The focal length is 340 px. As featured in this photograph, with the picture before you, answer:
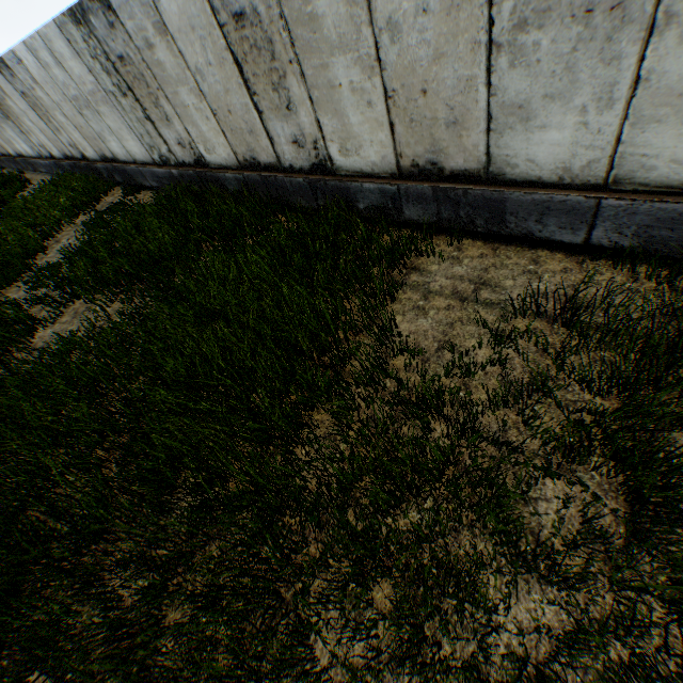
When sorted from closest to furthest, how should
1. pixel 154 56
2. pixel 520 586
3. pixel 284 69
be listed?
pixel 520 586 < pixel 284 69 < pixel 154 56

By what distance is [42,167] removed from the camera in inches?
627

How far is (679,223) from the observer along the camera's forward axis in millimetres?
3316

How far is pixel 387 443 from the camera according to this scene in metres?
3.24

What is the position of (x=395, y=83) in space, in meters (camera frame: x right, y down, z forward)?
(0.62, -2.95, 3.90)

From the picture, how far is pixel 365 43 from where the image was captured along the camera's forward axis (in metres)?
3.76

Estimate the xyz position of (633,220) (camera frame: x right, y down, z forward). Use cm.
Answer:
(301, -125, 352)

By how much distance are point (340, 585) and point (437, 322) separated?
9.48 feet

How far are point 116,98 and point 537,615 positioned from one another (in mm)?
10984

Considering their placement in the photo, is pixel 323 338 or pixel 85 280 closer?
pixel 323 338

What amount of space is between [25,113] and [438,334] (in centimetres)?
1640

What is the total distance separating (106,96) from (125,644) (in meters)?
10.2

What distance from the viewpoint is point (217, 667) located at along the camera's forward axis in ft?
8.32

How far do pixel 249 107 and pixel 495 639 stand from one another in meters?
7.11

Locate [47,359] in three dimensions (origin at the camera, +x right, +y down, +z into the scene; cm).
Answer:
(-520, 31, 604)

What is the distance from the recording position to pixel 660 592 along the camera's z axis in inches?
87.3

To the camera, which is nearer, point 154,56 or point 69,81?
point 154,56

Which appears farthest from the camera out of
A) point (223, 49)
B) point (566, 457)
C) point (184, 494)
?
point (223, 49)

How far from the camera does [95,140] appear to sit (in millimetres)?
10078

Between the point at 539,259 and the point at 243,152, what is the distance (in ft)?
17.9

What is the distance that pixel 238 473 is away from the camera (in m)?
3.35

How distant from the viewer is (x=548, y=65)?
3.03 metres

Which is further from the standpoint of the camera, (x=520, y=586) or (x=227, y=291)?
(x=227, y=291)
